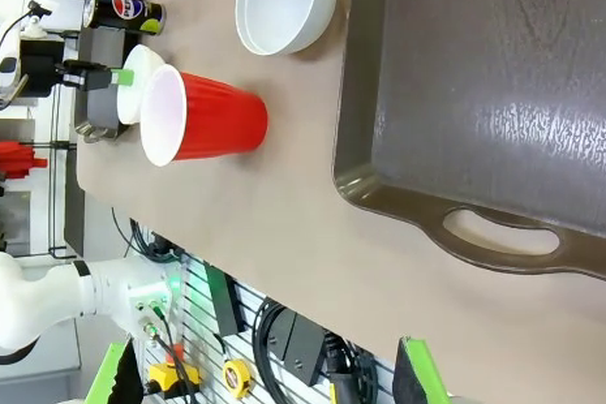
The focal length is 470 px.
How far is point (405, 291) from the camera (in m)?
0.355
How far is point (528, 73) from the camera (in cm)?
25.9
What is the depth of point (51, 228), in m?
3.732
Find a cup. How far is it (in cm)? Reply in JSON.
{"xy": [194, 116], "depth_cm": 41.4}
